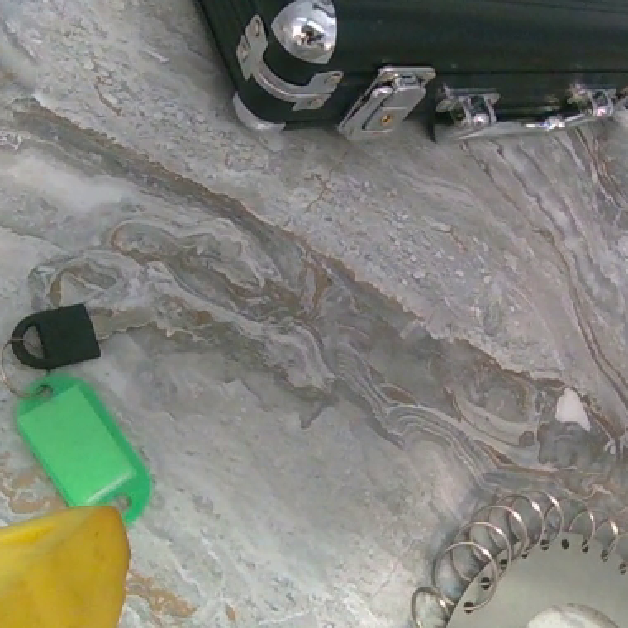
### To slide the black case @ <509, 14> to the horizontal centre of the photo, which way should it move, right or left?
left

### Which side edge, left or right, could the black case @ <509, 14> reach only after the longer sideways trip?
left

